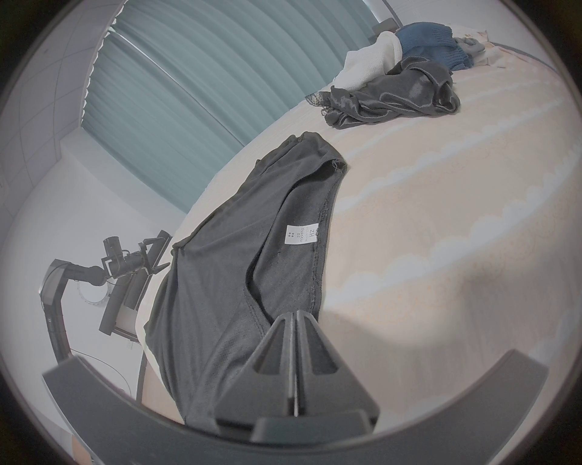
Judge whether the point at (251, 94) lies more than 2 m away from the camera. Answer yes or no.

no

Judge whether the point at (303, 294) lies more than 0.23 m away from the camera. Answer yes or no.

no

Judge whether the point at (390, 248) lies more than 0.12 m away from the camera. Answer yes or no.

no

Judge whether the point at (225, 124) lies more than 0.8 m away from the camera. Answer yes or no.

yes

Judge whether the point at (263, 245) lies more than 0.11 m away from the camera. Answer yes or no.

yes

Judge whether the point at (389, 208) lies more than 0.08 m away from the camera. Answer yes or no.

yes

